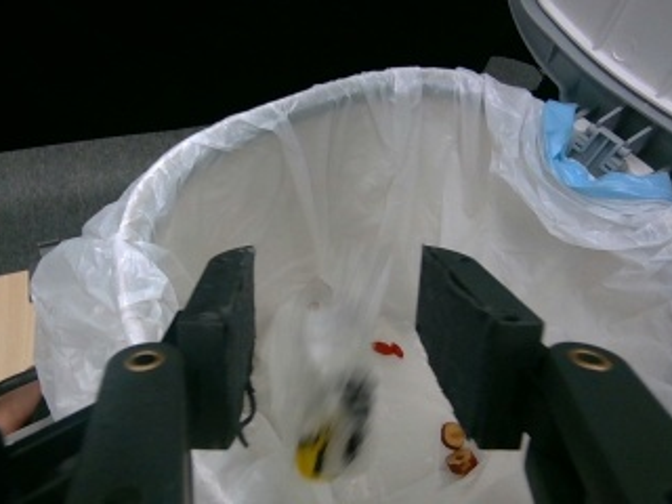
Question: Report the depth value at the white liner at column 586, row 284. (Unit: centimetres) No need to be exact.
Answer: Looks like 21 cm.

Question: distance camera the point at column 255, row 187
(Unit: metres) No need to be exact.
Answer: It's 0.22 m away.

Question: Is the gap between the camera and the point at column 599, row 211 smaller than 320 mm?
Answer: yes

